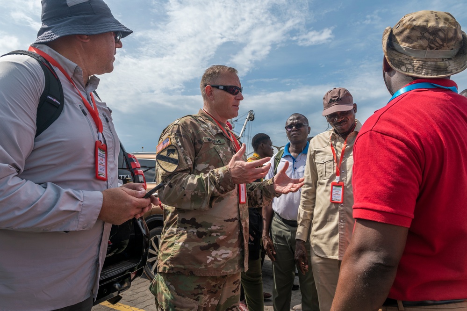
> depth from camera for the id badge on lanyard near (x=337, y=183)
A: 14ft
B: 7ft
B
> distance from camera to the camouflage trousers near (x=196, y=292)?
A: 5ft
B: 2ft
C: 9ft
D: 3ft
A
> Which is further off, the brown baseball cap near (x=337, y=101) or the red lanyard near (x=237, y=148)?
A: the brown baseball cap
B: the red lanyard
A
> how far is it the red lanyard near (x=237, y=148) to the blue lanyard near (x=421, y=86)
A: 3ft
B: 1ft
C: 2ft
A
> Tell which is farther away: the black wraparound sunglasses near (x=228, y=89) or the blue lanyard near (x=421, y=86).
A: the blue lanyard
B: the black wraparound sunglasses
B
